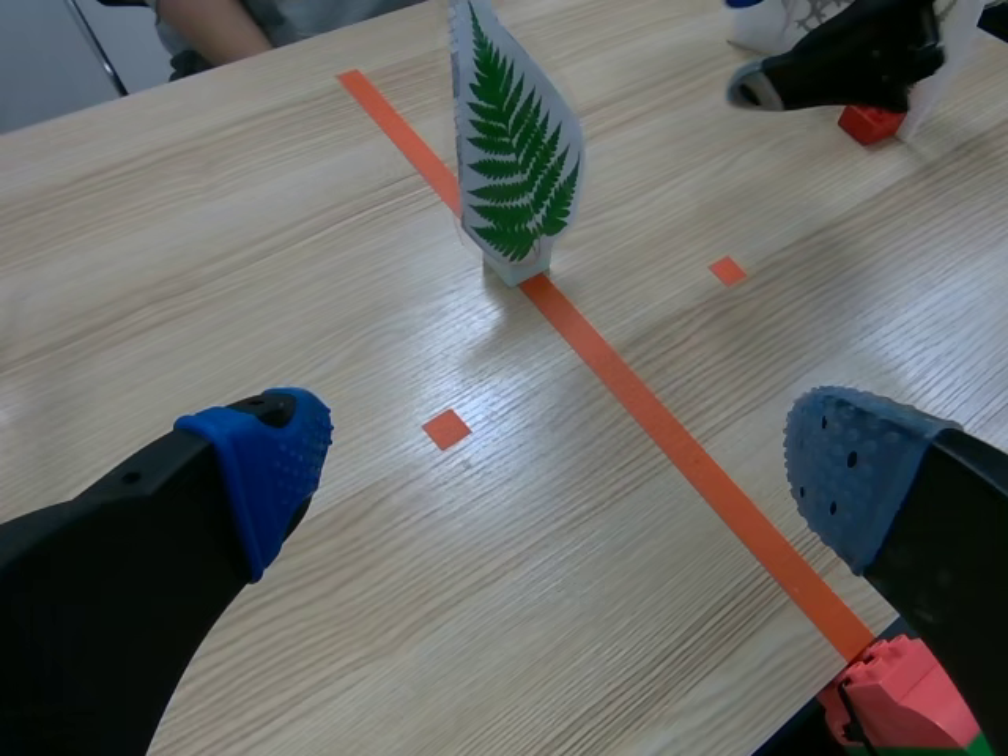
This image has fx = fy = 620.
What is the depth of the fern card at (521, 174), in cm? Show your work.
Actual size ≈ 13.9 cm
Opposite edges: (513, 37), (528, 278)
Size in the image = sqrt((528 - 513)^2 + (278 - 37)^2) = 241 px
Distance = focal length * actual size / size in the image = 620 * 13.9 / 241 = 35.8 cm
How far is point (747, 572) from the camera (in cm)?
31.0
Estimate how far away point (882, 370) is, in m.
0.376
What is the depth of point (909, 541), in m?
0.084
